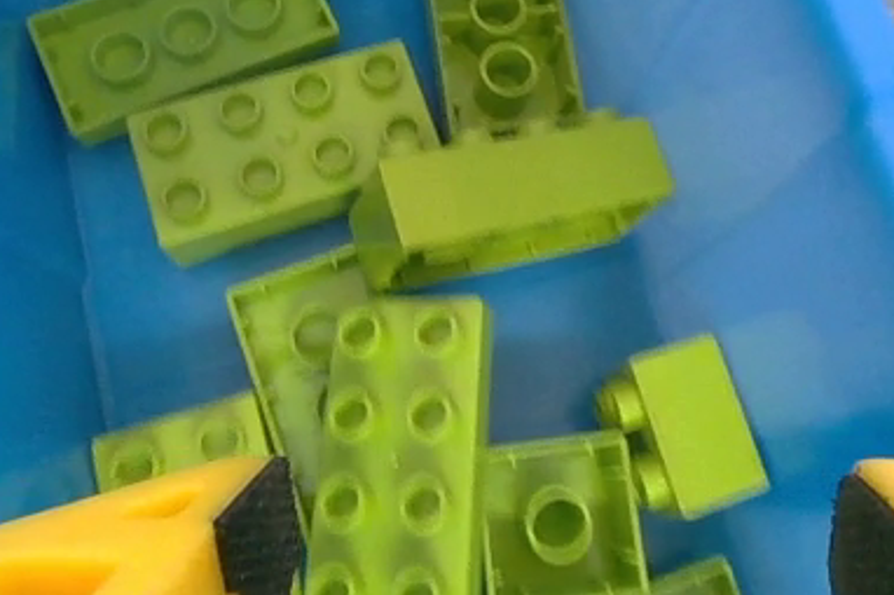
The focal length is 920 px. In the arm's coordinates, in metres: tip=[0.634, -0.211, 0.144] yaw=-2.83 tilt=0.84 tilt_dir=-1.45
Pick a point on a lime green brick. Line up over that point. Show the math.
Lime green brick: pixel (394, 528)
Spot straight below the gripper: (475, 510)
Gap right in the picture ≈ -0.015 m
Gap up in the picture ≈ -0.004 m
Picture right, in the arm's axes = (cos(yaw), sin(yaw)) = (cos(-2.83), sin(-2.83)) = (-0.952, -0.307)
Picture up, in the arm's axes = (-sin(yaw), cos(yaw)) = (0.307, -0.952)
Move = gap right * picture right + gap up * picture up = -0.015 * (-0.952, -0.307) + (-0.004) * (0.307, -0.952) = (0.013, 0.008) m
Target = tip + move = (0.634, -0.211) + (0.013, 0.008) = (0.647, -0.203) m
Length of the move = sqrt(0.013^2 + 0.008^2) = 0.015 m
Lined up to begin with (within 0.02 m)? 0.015 < 0.02, so yes
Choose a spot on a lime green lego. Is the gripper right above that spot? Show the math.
Lime green lego: pixel (207, 19)
Spot straight below the gripper: (475, 510)
Gap right in the picture ≈ -0.064 m
Gap up in the picture ≈ 0.109 m
Picture right, in the arm's axes = (cos(yaw), sin(yaw)) = (cos(-2.83), sin(-2.83)) = (-0.952, -0.307)
Picture up, in the arm's axes = (-sin(yaw), cos(yaw)) = (0.307, -0.952)
Move = gap right * picture right + gap up * picture up = -0.064 * (-0.952, -0.307) + 0.109 * (0.307, -0.952) = (0.094, -0.084) m
Target = tip + move = (0.634, -0.211) + (0.094, -0.084) = (0.728, -0.295) m
Length of the move = sqrt(0.094^2 + (-0.084)^2) = 0.126 m
Lined up (within 0.02 m)? 0.126 >= 0.02, so no
